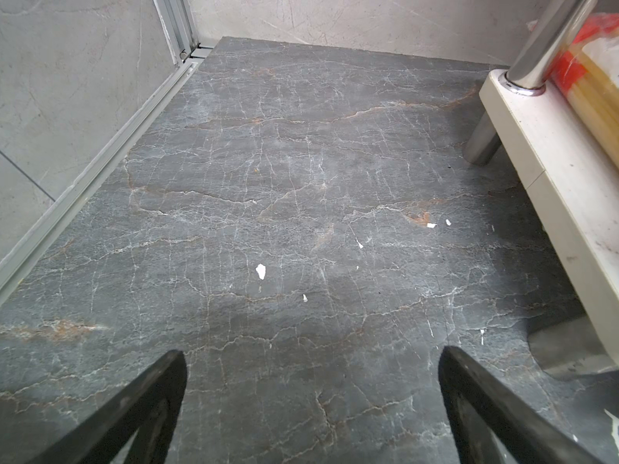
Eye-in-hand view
Give me the depth of the shelf at (569, 224). (in centimeters)
=> 11.9 cm
Please report the distance between the lens and point (171, 315). (in centimeters)
=> 15.9 cm
Is point (296, 331) more than 20 cm from where the picture was taken?
=> No
Which object lies further away from the lens, point (177, 26) or point (194, 311)?
=> Point (177, 26)
What's the camera depth reading for point (541, 307)? (in centimeters)
=> 16.3 cm
